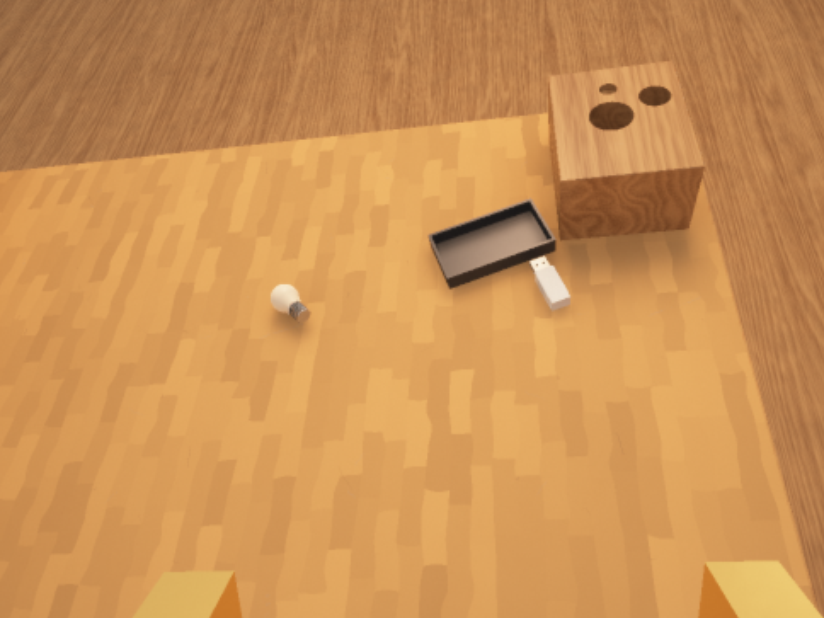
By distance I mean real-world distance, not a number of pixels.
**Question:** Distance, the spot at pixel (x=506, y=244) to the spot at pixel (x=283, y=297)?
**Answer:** 17.0 centimeters

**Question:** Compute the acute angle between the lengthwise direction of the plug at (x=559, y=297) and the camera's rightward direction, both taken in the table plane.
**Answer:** 74°

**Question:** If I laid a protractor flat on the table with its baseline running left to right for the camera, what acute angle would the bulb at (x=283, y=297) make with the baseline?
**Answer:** 49°

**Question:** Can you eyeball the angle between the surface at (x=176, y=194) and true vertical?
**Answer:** 90°

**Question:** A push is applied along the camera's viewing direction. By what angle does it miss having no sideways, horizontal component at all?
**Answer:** 38°

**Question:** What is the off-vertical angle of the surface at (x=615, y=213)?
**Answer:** 0°

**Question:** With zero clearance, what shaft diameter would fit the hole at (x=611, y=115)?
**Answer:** 3.2 centimeters

